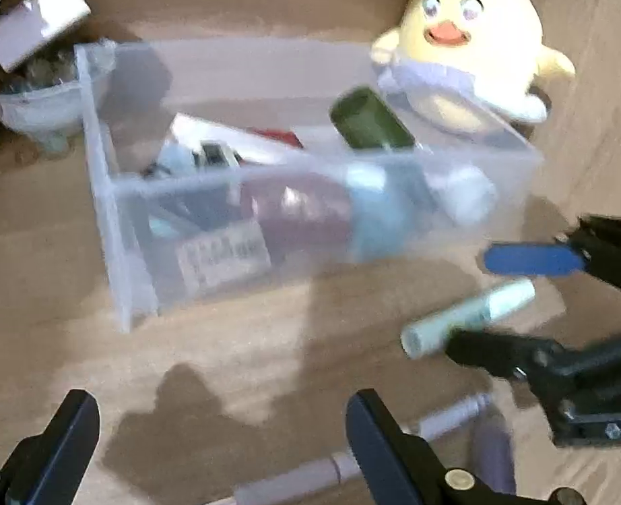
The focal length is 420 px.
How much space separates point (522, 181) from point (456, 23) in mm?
178

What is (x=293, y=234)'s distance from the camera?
18.1cm

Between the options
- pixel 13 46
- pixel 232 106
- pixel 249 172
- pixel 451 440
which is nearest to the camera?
pixel 249 172

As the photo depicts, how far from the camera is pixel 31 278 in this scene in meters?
0.173

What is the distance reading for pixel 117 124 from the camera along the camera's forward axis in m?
0.254

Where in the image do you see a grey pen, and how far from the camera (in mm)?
(291, 481), 130 mm

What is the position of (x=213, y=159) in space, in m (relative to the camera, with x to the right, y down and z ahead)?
(-0.053, -0.053, 0.224)

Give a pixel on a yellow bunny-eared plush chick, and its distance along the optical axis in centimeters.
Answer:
(467, 36), 32.2 centimeters

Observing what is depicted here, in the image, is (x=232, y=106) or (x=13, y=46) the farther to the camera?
(x=232, y=106)

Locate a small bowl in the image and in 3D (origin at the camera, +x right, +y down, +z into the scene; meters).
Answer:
(42, 103), at (-0.167, -0.102, 0.215)

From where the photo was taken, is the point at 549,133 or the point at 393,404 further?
the point at 549,133

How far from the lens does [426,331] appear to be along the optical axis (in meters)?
0.189

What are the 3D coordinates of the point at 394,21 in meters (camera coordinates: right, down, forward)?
(0.109, -0.265, 0.421)

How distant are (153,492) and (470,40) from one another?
39.9cm

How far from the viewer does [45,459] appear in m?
0.061

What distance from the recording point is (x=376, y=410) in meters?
0.095

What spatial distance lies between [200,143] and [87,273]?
0.101 m

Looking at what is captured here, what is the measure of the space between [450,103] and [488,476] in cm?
26.5

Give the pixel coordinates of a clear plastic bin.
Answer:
(116, 272)

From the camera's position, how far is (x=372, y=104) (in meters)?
0.278

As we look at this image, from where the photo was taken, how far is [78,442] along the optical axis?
2.96 inches
